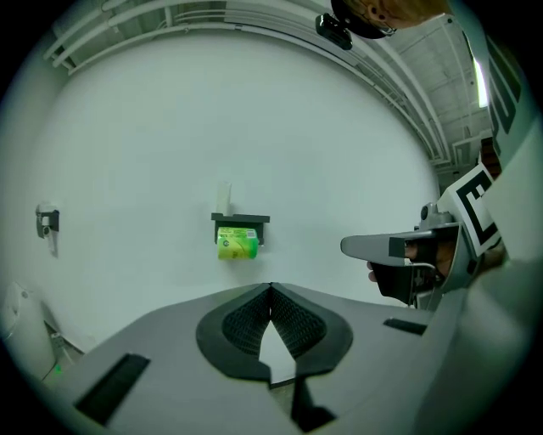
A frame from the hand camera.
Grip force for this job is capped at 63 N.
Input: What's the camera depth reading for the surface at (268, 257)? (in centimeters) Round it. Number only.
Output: 46
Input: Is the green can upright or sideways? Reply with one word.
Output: Sideways
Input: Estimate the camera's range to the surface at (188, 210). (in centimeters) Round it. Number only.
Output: 38
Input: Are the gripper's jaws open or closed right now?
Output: The gripper at the bottom of the view looks closed.
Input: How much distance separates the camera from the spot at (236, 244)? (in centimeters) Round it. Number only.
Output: 31
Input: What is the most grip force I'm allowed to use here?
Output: 63 N
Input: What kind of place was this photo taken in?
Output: It is an indoor space with a plain white wall and exposed pipes or beams near the ceiling.
